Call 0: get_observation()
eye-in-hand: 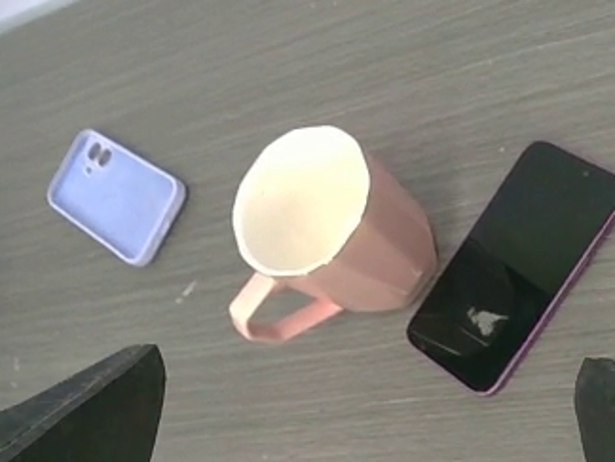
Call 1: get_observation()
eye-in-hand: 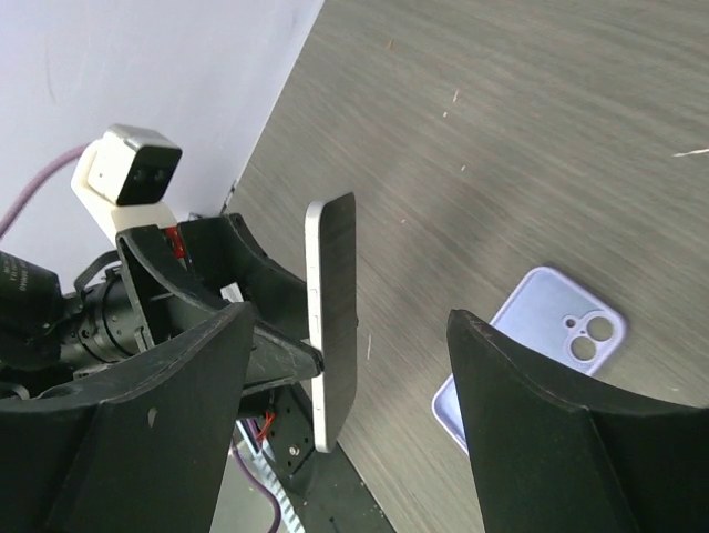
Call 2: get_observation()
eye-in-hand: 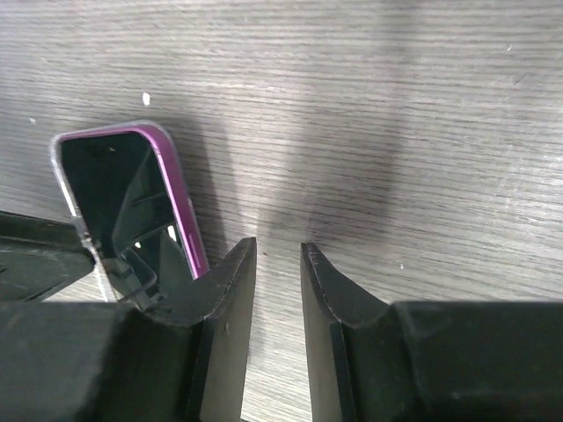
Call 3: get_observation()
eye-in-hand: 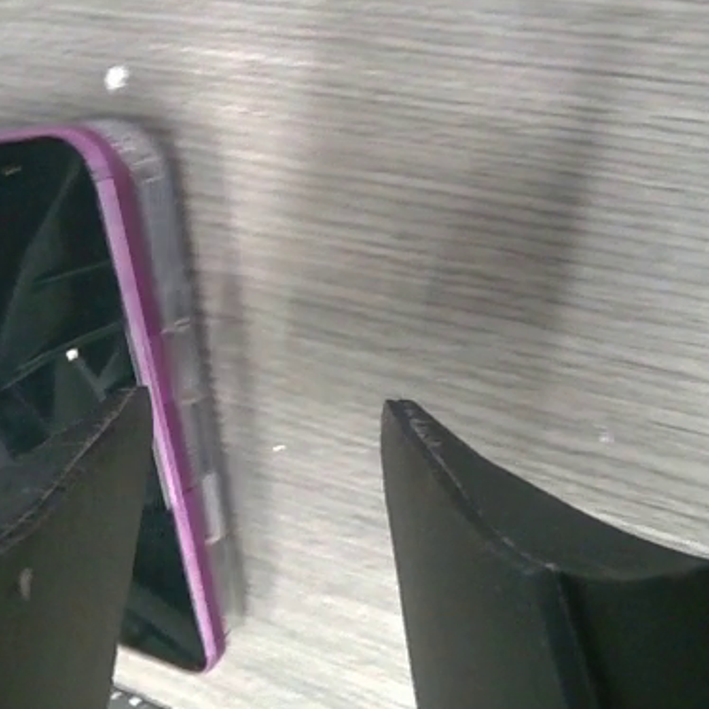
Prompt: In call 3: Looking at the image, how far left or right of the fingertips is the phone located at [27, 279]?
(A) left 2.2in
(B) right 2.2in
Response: A

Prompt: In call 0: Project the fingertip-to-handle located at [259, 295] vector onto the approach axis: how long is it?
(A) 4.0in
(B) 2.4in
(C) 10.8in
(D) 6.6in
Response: D

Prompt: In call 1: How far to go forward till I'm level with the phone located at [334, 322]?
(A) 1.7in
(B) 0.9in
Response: A

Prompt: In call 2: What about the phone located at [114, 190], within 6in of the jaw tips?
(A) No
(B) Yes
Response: B

